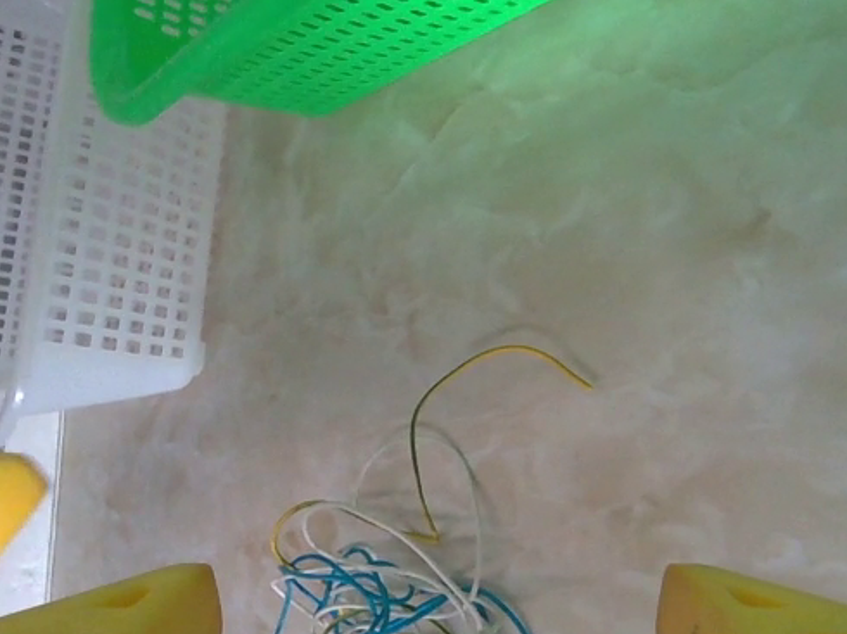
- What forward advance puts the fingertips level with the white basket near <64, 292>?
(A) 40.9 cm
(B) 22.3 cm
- B
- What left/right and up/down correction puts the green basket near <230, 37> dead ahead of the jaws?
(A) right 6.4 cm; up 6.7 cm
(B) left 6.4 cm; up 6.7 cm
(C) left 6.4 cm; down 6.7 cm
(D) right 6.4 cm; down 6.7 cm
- B
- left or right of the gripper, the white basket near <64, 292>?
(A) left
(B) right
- A
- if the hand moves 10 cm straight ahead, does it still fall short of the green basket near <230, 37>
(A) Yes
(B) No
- A
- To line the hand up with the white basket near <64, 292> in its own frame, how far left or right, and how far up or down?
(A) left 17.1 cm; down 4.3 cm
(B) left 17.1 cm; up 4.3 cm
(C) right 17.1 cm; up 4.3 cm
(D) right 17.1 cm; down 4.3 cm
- A
